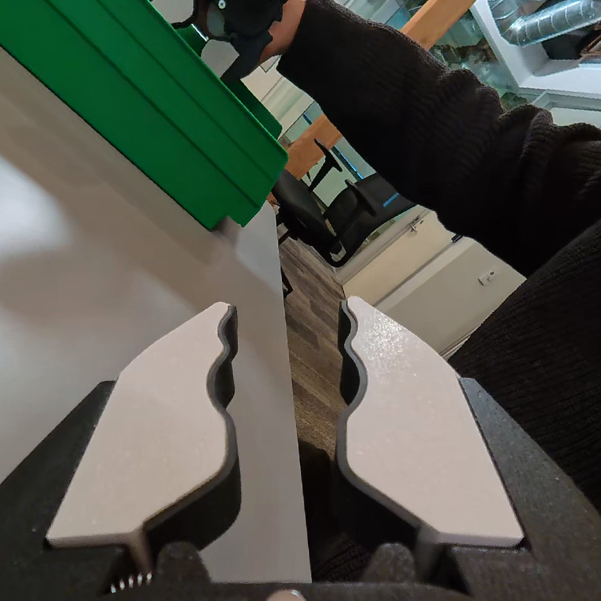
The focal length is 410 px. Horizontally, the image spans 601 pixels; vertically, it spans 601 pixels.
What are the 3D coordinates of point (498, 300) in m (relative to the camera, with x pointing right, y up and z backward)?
(1.528, -0.012, -3.224)

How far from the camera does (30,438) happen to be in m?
0.136

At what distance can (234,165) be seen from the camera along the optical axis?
14.43 inches

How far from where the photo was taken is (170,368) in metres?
0.094

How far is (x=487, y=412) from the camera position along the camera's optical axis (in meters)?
0.082

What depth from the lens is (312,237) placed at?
221.8 cm

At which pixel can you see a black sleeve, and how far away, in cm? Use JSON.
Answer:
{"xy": [467, 140], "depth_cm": 41.9}

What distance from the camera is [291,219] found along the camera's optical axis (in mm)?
2225

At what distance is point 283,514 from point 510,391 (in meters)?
0.216

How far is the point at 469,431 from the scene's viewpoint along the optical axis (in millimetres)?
77

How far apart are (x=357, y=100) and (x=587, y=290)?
0.271 m

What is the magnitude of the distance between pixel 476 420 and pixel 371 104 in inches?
16.02

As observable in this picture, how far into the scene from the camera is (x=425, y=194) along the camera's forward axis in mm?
458

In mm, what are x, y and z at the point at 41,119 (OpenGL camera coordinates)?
(-178, 123, -295)
